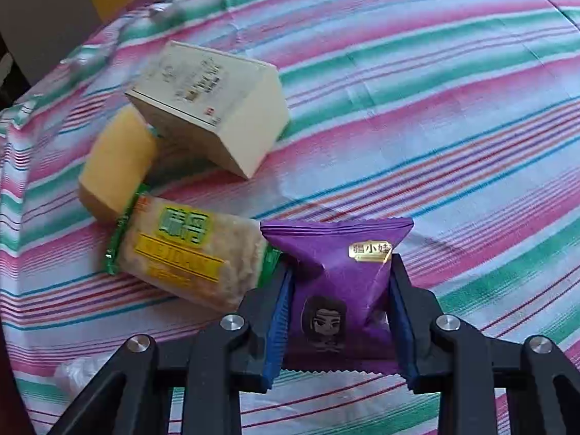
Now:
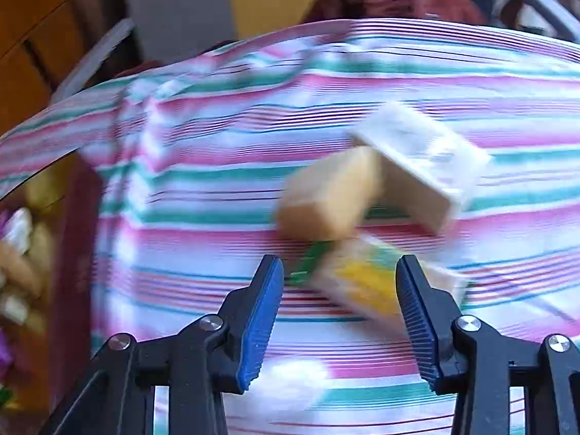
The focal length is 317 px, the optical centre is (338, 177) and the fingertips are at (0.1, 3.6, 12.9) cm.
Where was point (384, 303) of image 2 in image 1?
[178, 276]
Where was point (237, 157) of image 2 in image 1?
[68, 157]
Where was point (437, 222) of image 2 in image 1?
[234, 162]
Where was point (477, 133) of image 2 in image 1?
[294, 46]
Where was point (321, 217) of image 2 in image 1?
[96, 196]
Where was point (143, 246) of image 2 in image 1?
[20, 272]
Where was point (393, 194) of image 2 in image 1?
[189, 144]
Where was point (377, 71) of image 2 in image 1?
[189, 19]
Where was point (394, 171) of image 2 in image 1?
[167, 120]
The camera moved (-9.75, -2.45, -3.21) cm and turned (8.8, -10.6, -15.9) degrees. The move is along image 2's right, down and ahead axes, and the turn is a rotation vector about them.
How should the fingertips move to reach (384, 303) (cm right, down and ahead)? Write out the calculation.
In image 1: (178, 276)
Lens distortion: too large to triangulate
Depth ≈ 18.2 cm
Right of the camera ≈ 2.8 cm
Down from the camera ≈ 7.7 cm
Offset = (right, down, depth) - fingertips = (2.8, 7.7, 18.2) - (0.1, 3.6, 12.9) = (2.7, 4.1, 5.3) cm
Would closing now pinch that exact spot? no
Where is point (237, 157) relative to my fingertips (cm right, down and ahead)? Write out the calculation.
In image 1: (68, 157)
Lens distortion: too large to triangulate
Depth ≈ 29.1 cm
Right of the camera ≈ -9.7 cm
Down from the camera ≈ -1.9 cm
Offset = (right, down, depth) - fingertips = (-9.7, -1.9, 29.1) - (0.1, 3.6, 12.9) = (-9.8, -5.5, 16.2) cm
Would closing now pinch that exact spot? no
